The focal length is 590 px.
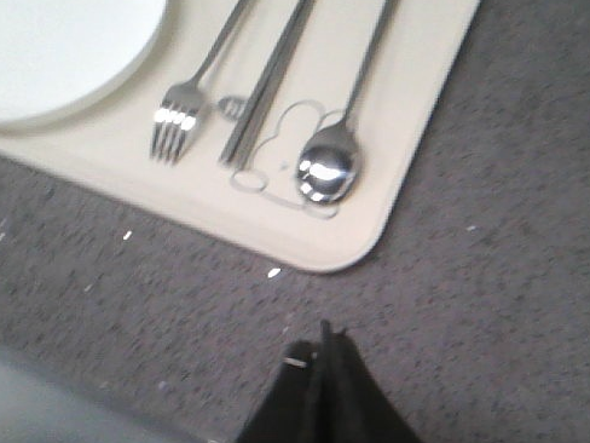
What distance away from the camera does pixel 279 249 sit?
32.9cm

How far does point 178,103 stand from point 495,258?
20.6 centimetres

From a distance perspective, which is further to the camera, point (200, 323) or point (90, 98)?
point (90, 98)

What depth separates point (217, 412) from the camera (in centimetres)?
29.8

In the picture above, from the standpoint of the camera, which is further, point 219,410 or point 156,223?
point 156,223

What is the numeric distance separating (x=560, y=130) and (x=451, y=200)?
84 millimetres

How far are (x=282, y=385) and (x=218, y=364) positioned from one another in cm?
22.3

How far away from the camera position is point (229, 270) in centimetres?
33.0

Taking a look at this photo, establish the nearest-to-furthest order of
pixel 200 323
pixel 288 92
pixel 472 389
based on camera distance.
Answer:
pixel 472 389
pixel 200 323
pixel 288 92

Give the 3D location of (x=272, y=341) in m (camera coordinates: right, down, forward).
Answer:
(-0.012, 0.063, 0.311)

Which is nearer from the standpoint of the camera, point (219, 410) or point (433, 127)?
point (219, 410)

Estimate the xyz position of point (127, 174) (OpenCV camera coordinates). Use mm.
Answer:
(-100, -28, 359)

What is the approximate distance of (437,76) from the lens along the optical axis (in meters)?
0.375

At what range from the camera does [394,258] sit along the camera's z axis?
32.7 cm

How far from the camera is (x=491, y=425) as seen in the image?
0.286 meters

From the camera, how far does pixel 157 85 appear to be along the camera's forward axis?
386mm

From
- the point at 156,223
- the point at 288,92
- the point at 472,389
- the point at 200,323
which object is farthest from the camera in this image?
the point at 288,92

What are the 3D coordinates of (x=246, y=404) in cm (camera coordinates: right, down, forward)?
(-2.4, 9.1, 29.9)

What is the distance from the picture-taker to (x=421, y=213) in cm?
33.8

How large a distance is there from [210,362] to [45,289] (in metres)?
0.102

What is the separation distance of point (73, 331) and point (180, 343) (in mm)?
58

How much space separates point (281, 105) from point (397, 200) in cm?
9.7

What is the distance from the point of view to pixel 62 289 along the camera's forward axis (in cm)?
33.1
